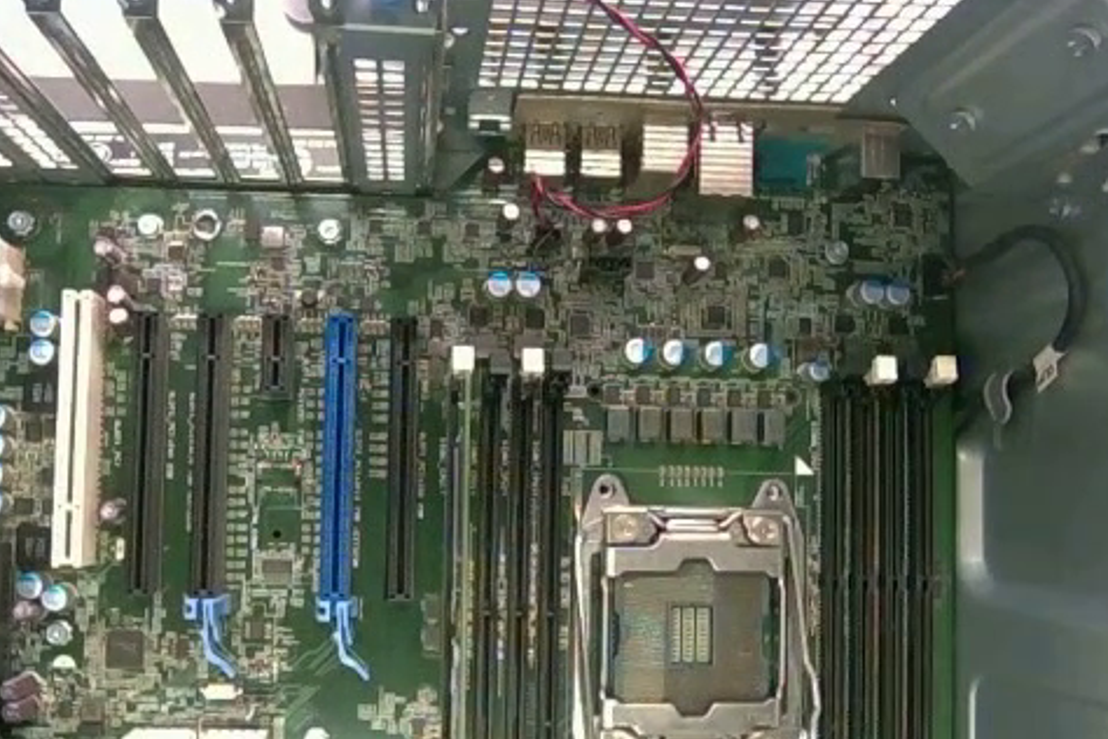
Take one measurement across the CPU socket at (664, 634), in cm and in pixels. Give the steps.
Actual span ~ 7.8 cm
Edges: (573, 634), (805, 634)
Span in pixels = 805 - 573 = 232 px
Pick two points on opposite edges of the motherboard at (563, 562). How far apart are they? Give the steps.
Actual span ~ 30.6 cm
Edges: (20, 565), (950, 560)
Span in pixels = sqrt((950 - 20)**2 + (565 - 560)**2) = 930 px
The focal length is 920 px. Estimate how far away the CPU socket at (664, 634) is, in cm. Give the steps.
Depth = focal length * actual span / span in pixels = 920 * 7.8 / 232 = 30.9 cm
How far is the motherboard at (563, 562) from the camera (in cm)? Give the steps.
Depth = focal length * actual span / span in pixels = 920 * 30.6 / 930 = 30.3 cm
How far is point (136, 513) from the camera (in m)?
0.289
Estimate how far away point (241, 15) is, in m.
0.197
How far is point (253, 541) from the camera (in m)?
0.299
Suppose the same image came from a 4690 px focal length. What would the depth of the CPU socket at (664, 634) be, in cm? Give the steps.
Depth = focal length * actual span / span in pixels = 4690 * 7.8 / 232 = 157.7 cm
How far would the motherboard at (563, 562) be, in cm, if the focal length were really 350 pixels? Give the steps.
Depth = focal length * actual span / span in pixels = 350 * 30.6 / 930 = 11.5 cm
